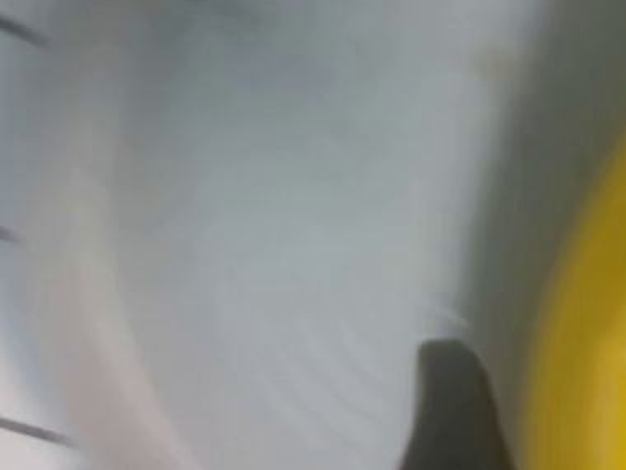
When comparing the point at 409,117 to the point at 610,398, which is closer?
the point at 610,398

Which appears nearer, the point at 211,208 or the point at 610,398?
the point at 610,398

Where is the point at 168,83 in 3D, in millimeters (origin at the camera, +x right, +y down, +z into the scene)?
(-29, -30, 200)

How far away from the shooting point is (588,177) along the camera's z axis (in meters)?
0.218

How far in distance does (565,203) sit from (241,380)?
8.0 cm

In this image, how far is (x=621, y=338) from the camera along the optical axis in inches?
7.27

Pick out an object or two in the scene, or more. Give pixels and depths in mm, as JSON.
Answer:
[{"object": "grey plate", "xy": [303, 182], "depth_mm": 209}]

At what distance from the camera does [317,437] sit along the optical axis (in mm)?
220

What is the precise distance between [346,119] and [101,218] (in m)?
0.054

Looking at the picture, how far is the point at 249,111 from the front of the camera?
8.05 inches

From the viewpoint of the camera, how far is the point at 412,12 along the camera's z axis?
20.5 centimetres

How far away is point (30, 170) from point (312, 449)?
86mm

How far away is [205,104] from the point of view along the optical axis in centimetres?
20.3

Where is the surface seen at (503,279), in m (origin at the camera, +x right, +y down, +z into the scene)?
(0.042, 0.010, 0.219)

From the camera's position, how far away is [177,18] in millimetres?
197

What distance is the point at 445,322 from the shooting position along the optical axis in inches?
8.64

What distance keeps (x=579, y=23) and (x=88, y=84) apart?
102 millimetres
